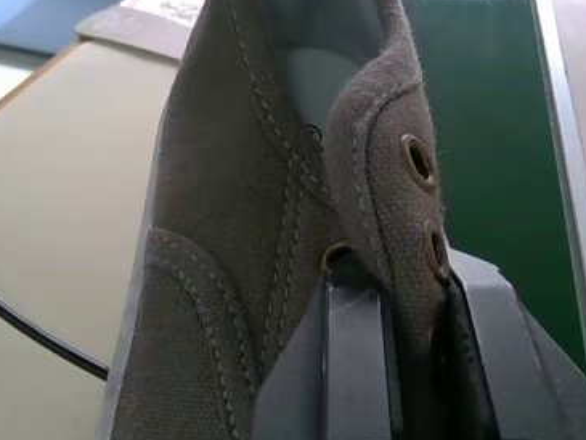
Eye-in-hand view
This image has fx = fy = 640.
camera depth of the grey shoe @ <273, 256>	0.11 m.
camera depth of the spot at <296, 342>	0.07 m.
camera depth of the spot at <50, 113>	0.30 m.
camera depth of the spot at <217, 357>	0.11 m.
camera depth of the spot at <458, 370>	0.07 m.
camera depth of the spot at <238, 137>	0.13 m.
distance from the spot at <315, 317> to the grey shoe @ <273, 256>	0.04 m.
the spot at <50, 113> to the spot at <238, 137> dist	0.20 m.
